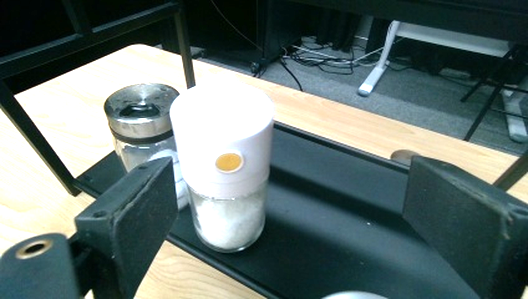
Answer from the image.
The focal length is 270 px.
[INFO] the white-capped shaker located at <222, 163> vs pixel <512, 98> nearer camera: the white-capped shaker located at <222, 163>
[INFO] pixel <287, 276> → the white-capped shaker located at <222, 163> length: 4.8 inches
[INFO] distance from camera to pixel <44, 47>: 8.3 inches
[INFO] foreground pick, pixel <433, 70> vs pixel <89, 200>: pixel <89, 200>
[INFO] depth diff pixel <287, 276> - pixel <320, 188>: -2.7 inches
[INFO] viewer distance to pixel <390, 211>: 10.4 inches
